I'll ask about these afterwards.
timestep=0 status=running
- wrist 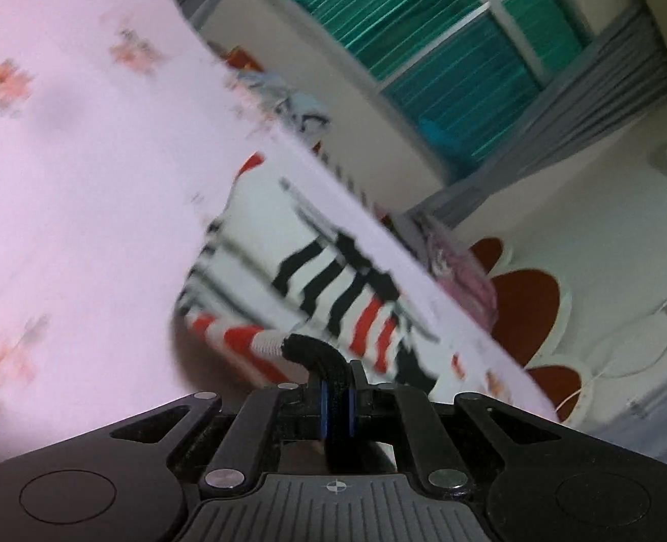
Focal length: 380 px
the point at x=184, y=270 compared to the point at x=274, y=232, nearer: the point at x=184, y=270
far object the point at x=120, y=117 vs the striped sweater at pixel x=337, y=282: the striped sweater at pixel x=337, y=282
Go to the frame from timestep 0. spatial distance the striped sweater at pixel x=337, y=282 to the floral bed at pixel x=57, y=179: 12.8 inches
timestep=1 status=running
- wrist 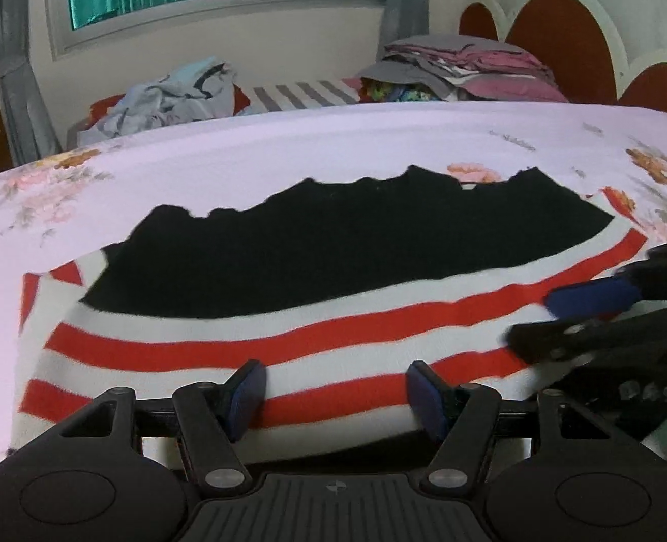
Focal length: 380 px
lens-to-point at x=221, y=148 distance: 14.5 inches
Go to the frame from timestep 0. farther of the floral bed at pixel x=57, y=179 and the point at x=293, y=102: the point at x=293, y=102
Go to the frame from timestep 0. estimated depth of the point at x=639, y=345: 47.7 inches
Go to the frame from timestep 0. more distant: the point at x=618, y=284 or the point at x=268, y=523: the point at x=618, y=284
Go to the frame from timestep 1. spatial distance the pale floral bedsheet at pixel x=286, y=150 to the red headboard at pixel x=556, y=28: 58.0 inches
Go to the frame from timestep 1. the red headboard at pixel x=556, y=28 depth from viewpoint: 43.4 inches
